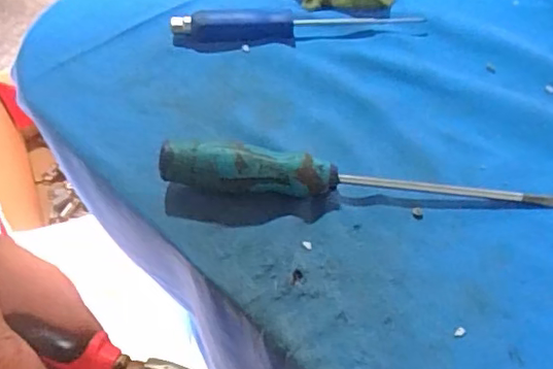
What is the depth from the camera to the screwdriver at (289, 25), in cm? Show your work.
Edges: (169, 22), (423, 22)
Physical size across the view ≈ 19.5 cm
Apparent size = 423 - 169 = 254 px
Focal length ≈ 580 px
Distance from the camera = focal length * physical size / apparent size = 580 * 19.5 / 254 = 44.5 cm
